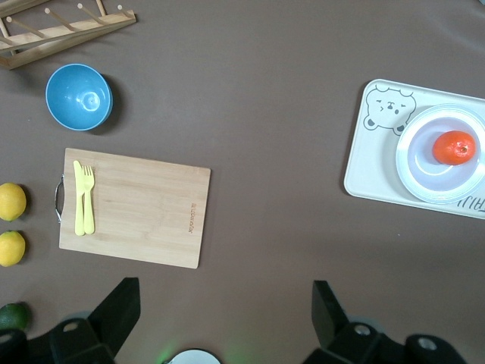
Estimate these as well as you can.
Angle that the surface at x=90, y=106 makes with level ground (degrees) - 4°
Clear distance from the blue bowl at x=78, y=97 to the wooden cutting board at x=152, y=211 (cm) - 4.8 cm
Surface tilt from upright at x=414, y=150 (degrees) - 89°
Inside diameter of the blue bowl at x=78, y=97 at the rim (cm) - 12.2 cm
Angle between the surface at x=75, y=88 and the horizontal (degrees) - 27°
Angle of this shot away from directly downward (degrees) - 7°
